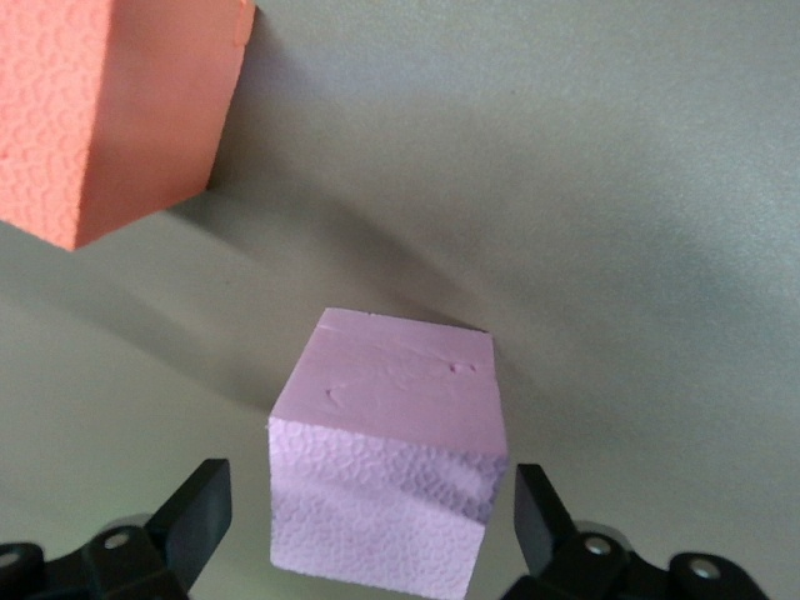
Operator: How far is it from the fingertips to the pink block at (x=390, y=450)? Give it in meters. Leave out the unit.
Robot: 0.053
